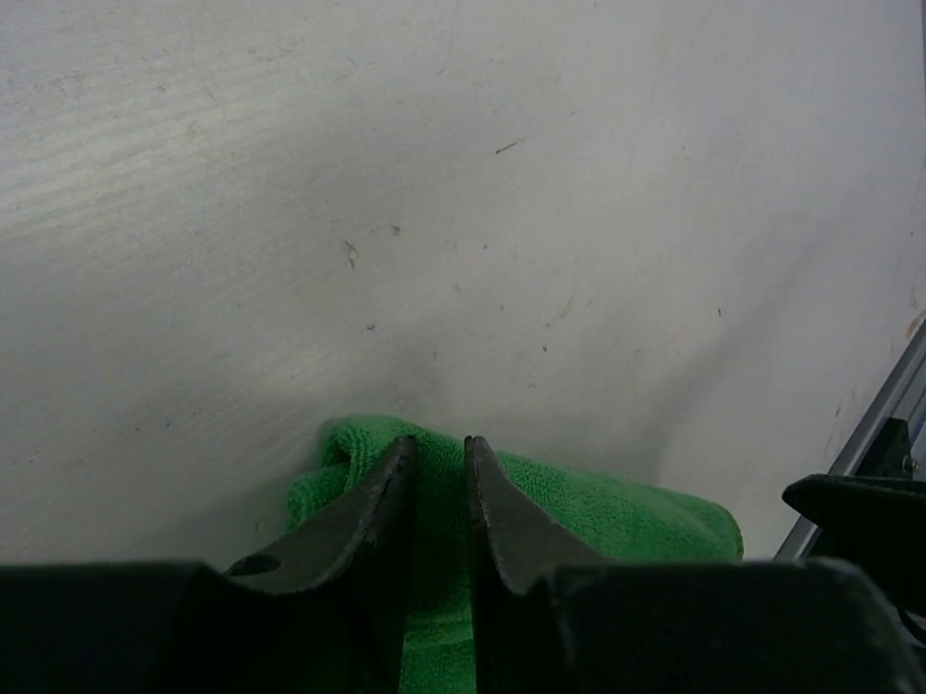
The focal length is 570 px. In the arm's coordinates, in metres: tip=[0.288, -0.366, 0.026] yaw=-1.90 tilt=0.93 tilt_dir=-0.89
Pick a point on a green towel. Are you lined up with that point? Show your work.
Green towel: at (628, 519)
Spot straight below the gripper: (430, 440)
Gap right in the picture ≈ 0.062 m
Gap up in the picture ≈ -0.031 m
Picture right, in the arm's axes = (cos(yaw), sin(yaw)) = (cos(-1.90), sin(-1.90)) = (-0.323, -0.946)
Picture up, in the arm's axes = (-sin(yaw), cos(yaw)) = (0.946, -0.323)
Move = gap right * picture right + gap up * picture up = 0.062 * (-0.323, -0.946) + (-0.031) * (0.946, -0.323) = (-0.049, -0.049) m
Goal = tip + move = (0.288, -0.366) + (-0.049, -0.049) = (0.239, -0.415) m
Distance to move = sqrt((-0.049)^2 + (-0.049)^2) = 0.069 m
Lined up (within 0.02 m)? 0.069 >= 0.02, so no
